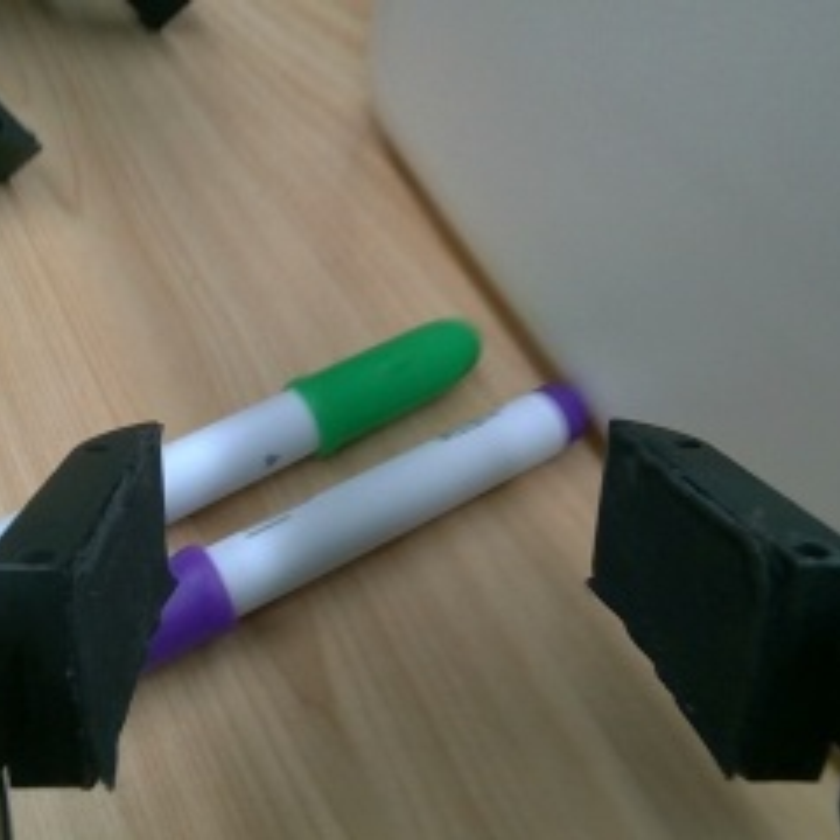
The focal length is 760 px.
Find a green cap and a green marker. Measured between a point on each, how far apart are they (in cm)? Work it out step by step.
Green cap: pixel (386, 379), depth ~ 16.3 cm
Green marker: pixel (341, 400), depth ~ 15.8 cm
Gap across the image ~ 1.1 cm
Depth gap = 16.3 - 15.8 = 0.5 cm
Distance = sqrt(gap across the image**2 + depth gap**2) = sqrt(1.1**2 + 0.5**2) = 1.2 cm
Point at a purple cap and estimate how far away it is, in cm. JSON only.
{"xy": [197, 621], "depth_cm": 13.3}
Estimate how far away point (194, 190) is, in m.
0.21
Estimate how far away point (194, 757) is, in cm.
13.3
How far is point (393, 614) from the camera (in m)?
0.15
